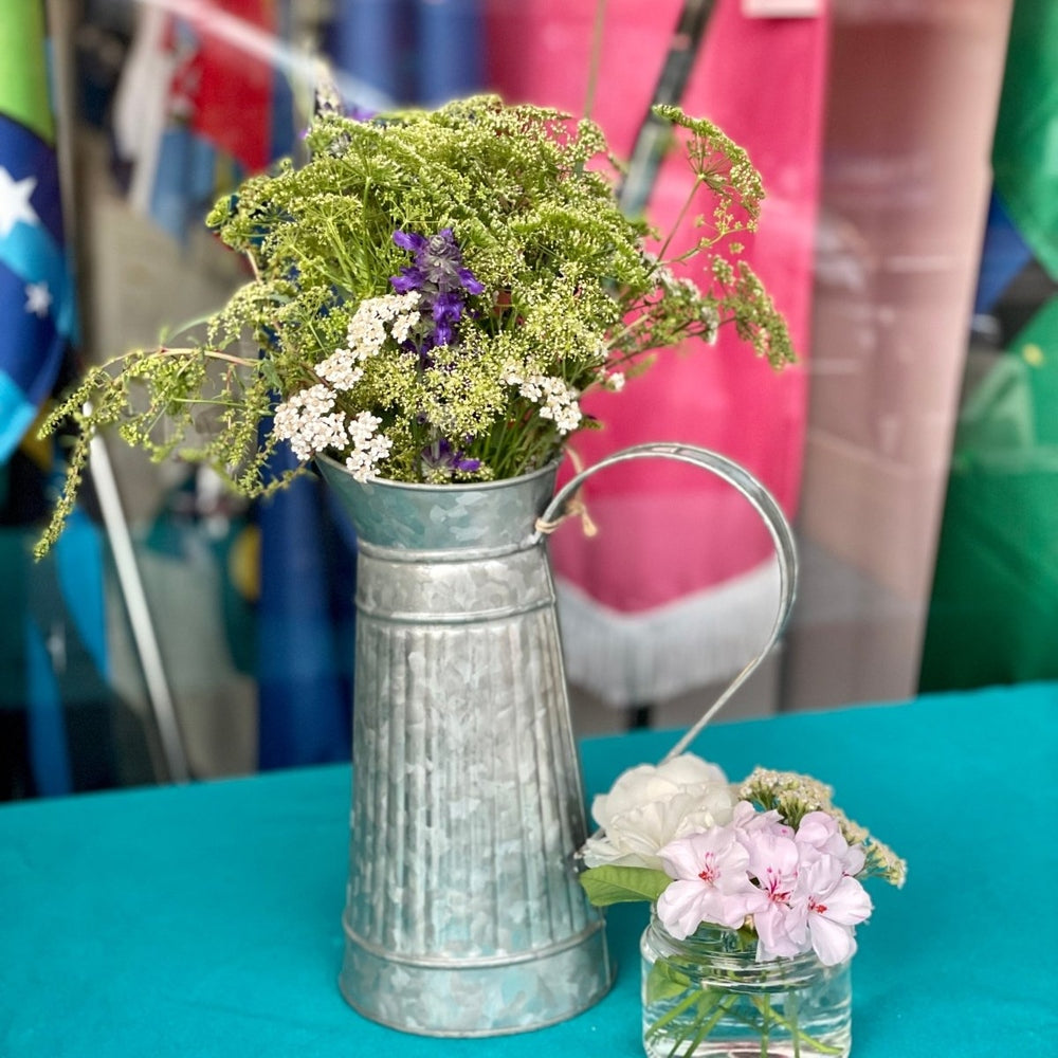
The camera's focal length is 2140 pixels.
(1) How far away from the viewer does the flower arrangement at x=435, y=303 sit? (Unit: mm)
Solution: Roughly 980 millimetres from the viewpoint.
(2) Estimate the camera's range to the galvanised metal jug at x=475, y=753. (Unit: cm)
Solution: It's roughly 104.5 centimetres from the lens.
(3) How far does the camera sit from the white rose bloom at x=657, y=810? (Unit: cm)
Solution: Roughly 101.9 centimetres from the viewpoint.
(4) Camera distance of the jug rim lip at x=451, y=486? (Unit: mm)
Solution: Around 1007 millimetres.
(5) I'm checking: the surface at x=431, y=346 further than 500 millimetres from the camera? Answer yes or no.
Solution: Yes
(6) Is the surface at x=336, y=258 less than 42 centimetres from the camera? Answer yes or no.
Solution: No
